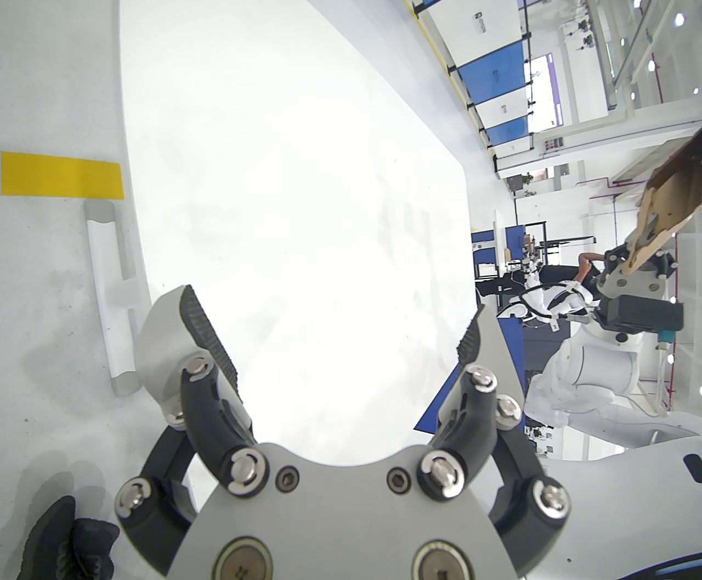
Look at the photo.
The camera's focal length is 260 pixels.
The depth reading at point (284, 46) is 244 mm.
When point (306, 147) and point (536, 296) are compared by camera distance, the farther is point (536, 296).
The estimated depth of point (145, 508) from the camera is 61 mm.
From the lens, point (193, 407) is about 73 mm away.
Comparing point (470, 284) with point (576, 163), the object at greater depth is point (576, 163).
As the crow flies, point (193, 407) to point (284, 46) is 325 mm.
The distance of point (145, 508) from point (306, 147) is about 289 mm.
